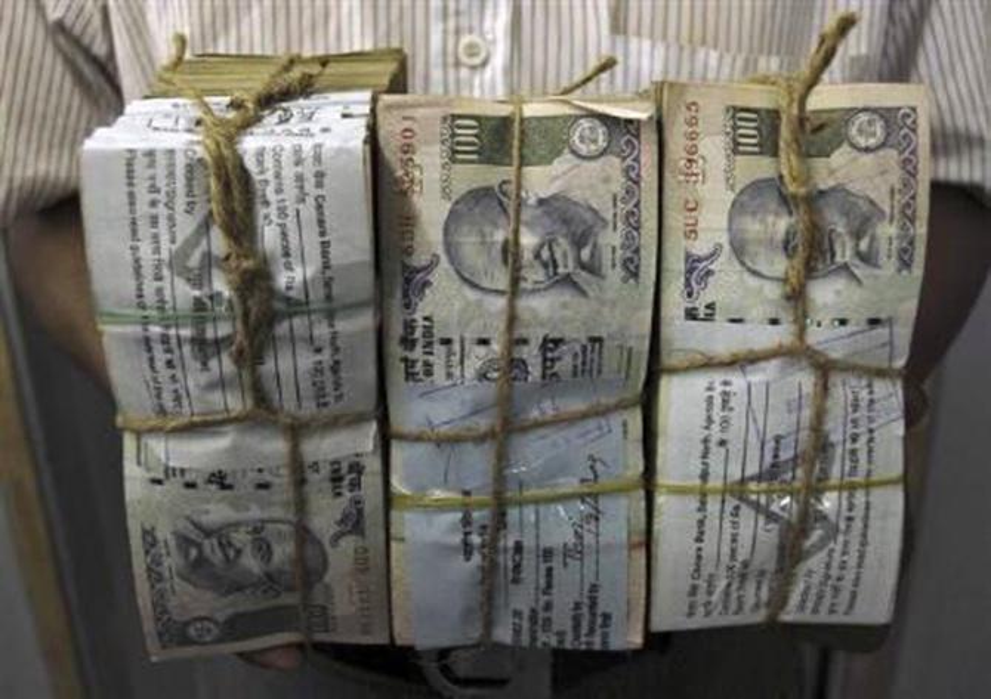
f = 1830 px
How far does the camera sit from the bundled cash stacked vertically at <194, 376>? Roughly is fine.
It's 52 cm away.

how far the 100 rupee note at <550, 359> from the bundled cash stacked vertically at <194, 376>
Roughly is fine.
Around 10 cm, point to point.

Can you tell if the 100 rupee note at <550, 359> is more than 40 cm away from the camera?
yep

